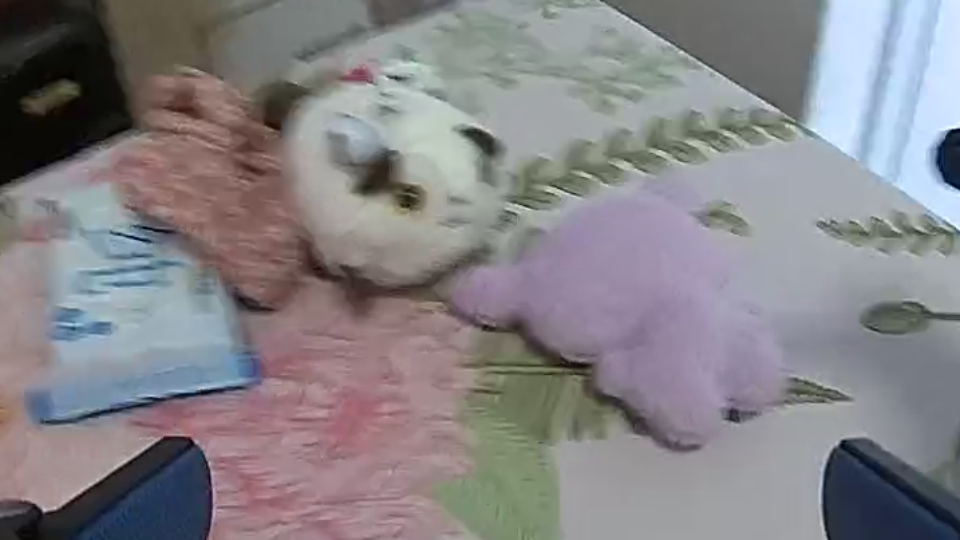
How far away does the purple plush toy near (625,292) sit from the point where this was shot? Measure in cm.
Approx. 33.9 centimetres
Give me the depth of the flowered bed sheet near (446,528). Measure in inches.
Approx. 12.1 inches
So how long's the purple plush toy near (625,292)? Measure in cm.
Approx. 10.1 centimetres
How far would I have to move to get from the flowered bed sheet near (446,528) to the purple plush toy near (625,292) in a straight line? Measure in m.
Approx. 0.099 metres
